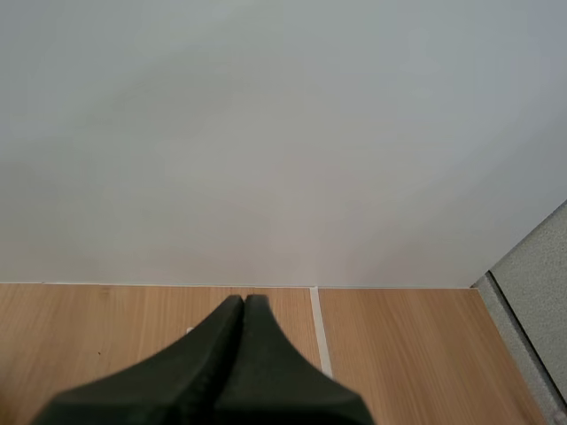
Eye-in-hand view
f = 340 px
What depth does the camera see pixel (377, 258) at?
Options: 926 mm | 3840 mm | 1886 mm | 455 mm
455 mm
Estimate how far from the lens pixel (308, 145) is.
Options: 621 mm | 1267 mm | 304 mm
304 mm
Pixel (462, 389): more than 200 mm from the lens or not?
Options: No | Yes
Yes
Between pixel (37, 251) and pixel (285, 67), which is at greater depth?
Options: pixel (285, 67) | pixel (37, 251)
pixel (37, 251)
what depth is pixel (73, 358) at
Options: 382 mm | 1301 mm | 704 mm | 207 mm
382 mm
